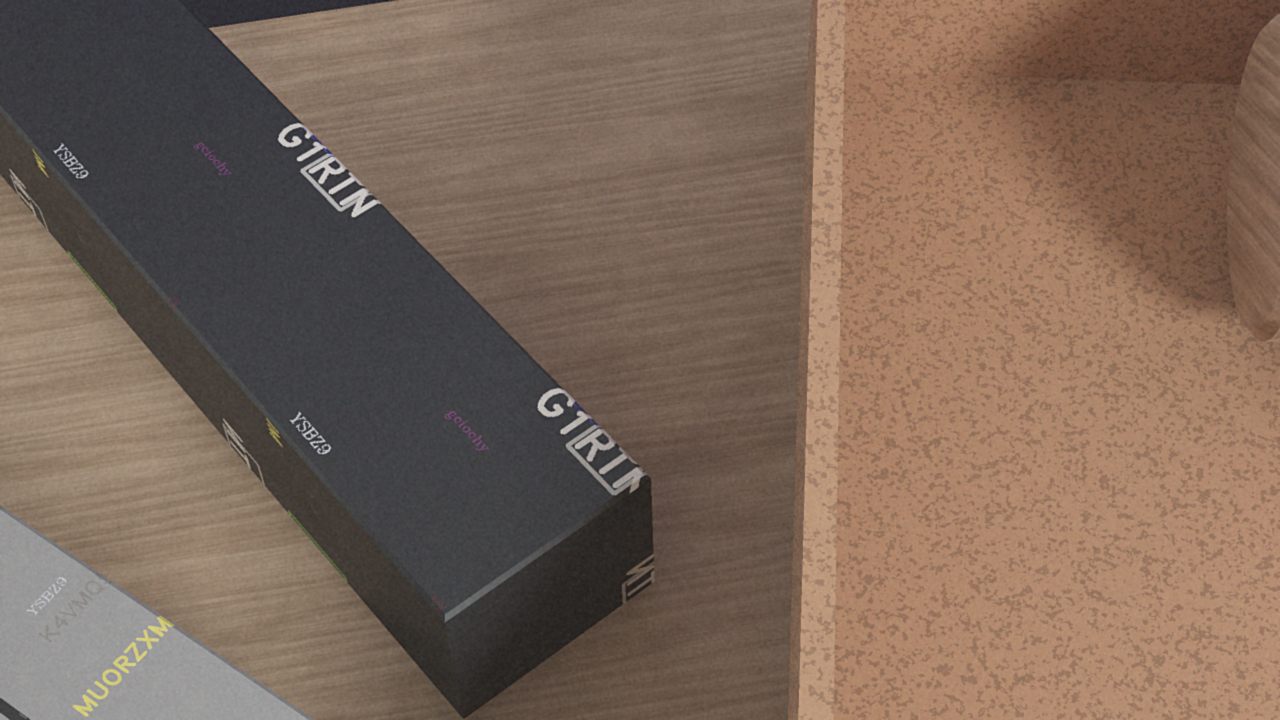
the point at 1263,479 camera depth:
40.7 cm
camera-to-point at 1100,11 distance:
45.1 cm
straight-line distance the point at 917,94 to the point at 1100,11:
4.2 cm
